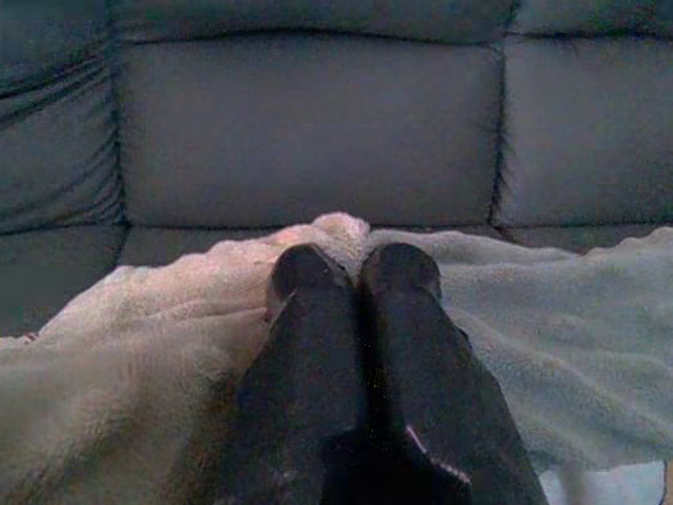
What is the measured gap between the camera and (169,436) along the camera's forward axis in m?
0.070

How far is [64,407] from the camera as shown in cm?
6.7

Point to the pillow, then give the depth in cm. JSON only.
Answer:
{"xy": [92, 386], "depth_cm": 7.1}

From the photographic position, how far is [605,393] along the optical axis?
10.5 centimetres

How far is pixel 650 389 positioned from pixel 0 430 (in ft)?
0.377

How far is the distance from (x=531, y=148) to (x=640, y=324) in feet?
2.339

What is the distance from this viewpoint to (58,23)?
60.6cm

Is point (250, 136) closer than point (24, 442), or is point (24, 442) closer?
point (24, 442)

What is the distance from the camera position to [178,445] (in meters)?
0.070

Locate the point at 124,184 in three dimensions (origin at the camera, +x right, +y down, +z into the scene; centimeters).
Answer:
(-28.6, -9.1, 69.5)

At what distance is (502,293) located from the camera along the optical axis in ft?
0.384

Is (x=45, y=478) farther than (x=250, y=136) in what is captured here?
No

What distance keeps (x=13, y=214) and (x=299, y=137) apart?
1.235 feet

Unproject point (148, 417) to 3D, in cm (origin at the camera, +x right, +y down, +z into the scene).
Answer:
(-2.5, 2.2, 7.0)

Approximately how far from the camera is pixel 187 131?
682 mm

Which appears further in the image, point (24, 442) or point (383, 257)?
point (383, 257)

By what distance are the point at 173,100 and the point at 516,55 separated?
0.491m

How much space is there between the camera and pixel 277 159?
69.7cm
